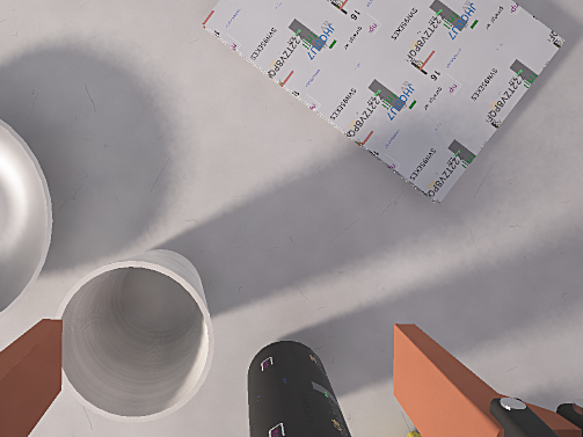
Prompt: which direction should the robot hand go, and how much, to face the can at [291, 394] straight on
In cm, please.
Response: Move 3.3 centimeters right and 6.2 centimeters down to align with the can at [291, 394].

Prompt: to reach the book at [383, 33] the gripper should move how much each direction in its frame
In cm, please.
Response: Shift 10.1 centimeters right, 14.5 centimeters up and 15.7 centimeters forward.

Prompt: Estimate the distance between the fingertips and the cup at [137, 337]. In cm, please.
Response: Roughly 17.3 centimeters.

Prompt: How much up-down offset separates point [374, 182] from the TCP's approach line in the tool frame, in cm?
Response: I'd say 4.6 centimeters up.

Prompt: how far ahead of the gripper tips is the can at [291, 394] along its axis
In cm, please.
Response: 9.6 centimeters.

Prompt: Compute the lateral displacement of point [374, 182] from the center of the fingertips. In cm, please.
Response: Roughly 9.9 centimeters right.

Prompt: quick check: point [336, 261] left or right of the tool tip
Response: My answer: right.

